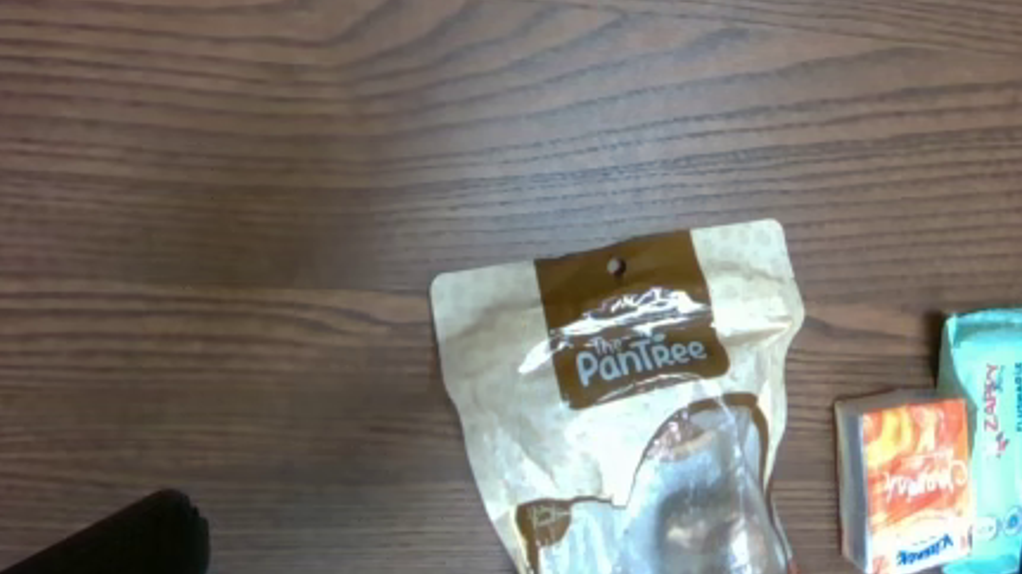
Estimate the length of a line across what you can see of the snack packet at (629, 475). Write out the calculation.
Physical size ≈ 12.5 cm
Edges: (482, 497), (773, 454)
Size in pixels = √((773 − 482)² + (497 − 454)²) = 294 px
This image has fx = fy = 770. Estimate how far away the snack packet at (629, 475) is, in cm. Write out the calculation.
Depth = focal length × physical size ÷ size in pixels = 770 × 12.5 ÷ 294 = 32.7 cm
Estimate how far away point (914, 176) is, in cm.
35.5
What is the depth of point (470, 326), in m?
0.310
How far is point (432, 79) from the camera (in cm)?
31.1
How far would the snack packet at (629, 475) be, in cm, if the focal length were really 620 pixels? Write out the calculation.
Depth = focal length × physical size ÷ size in pixels = 620 × 12.5 ÷ 294 = 26.4 cm
